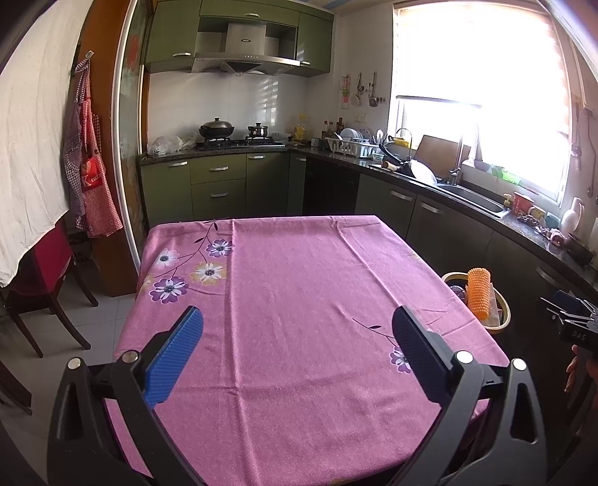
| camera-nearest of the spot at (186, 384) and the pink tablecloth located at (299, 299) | The spot at (186, 384). |
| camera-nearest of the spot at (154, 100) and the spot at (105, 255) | The spot at (105, 255). |
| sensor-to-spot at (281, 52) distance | 5.7 feet. |
